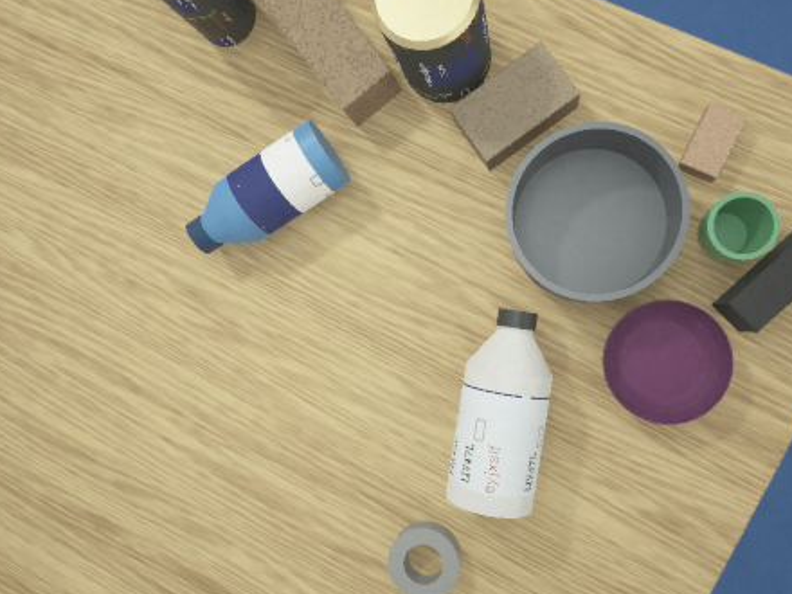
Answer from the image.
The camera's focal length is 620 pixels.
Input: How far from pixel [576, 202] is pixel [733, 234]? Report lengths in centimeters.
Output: 12.1
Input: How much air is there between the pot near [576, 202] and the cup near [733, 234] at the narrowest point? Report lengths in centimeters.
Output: 1.4
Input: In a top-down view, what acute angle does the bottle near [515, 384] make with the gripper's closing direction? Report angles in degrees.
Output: 82
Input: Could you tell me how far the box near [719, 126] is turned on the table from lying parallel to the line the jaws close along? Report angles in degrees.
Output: 65
